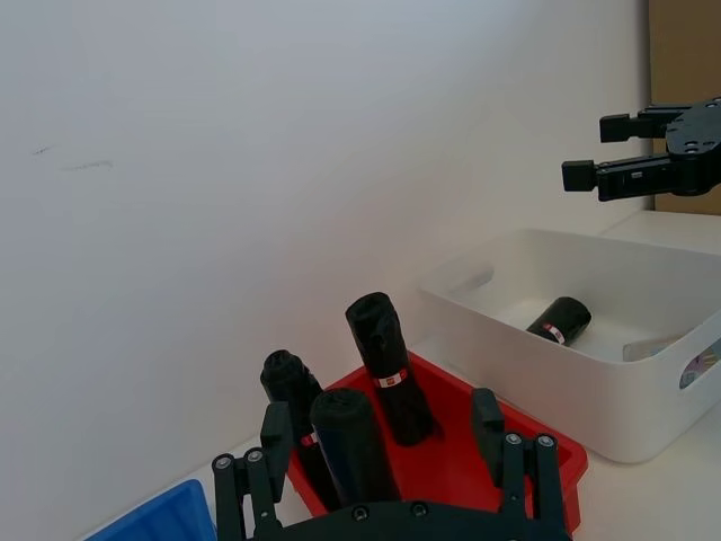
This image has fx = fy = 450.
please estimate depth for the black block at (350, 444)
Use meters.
0.274 m

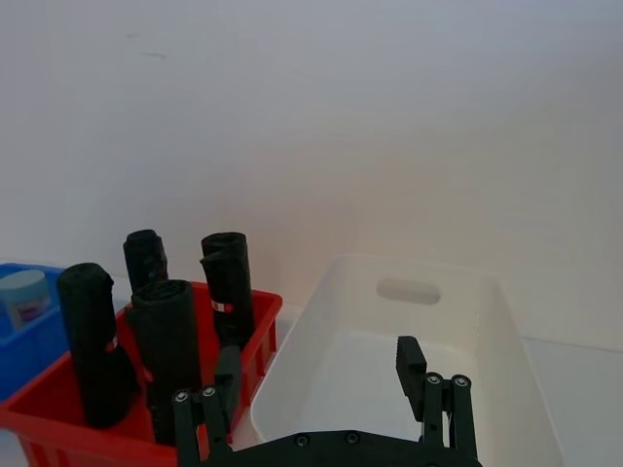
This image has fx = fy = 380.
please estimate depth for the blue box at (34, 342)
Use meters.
0.416 m

